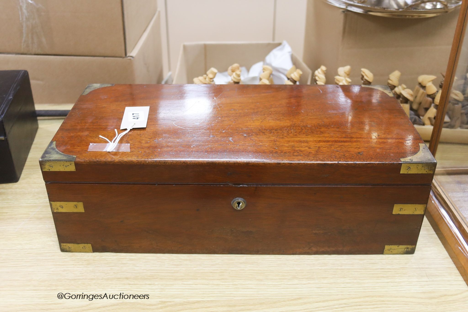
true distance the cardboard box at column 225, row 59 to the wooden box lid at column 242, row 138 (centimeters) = 50.5
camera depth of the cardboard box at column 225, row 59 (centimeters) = 133.8
